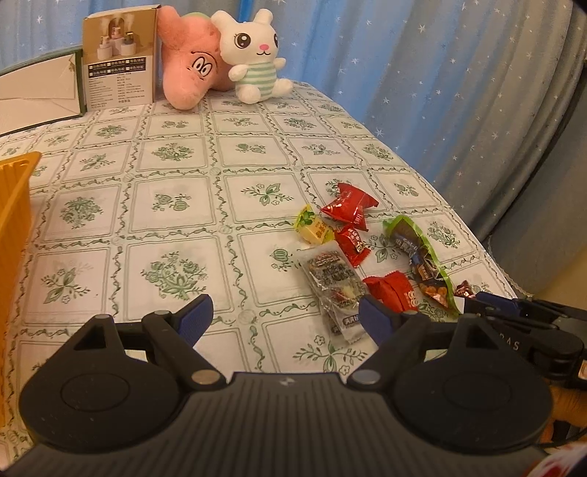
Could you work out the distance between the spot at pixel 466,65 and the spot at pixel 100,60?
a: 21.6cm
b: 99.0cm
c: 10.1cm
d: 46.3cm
b

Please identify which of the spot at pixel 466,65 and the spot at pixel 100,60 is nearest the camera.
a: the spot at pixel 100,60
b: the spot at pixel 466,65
a

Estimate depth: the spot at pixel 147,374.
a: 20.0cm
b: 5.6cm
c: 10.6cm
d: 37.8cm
b

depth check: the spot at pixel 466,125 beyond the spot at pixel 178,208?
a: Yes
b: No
a

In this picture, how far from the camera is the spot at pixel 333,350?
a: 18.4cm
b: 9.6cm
a

